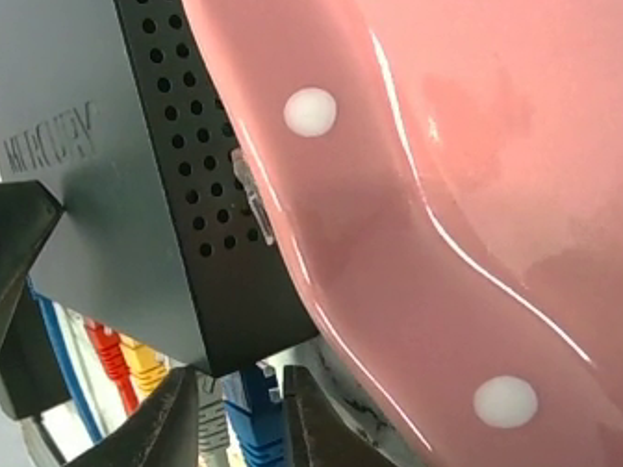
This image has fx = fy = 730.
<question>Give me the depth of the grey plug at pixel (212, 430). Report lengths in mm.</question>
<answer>164 mm</answer>
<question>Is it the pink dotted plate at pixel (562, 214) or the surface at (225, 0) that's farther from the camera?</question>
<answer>The surface at (225, 0)</answer>
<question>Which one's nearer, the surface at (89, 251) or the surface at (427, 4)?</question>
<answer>The surface at (427, 4)</answer>
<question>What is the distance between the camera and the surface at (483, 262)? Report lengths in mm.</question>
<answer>88 mm</answer>
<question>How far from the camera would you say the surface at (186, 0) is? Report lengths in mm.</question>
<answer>102 mm</answer>
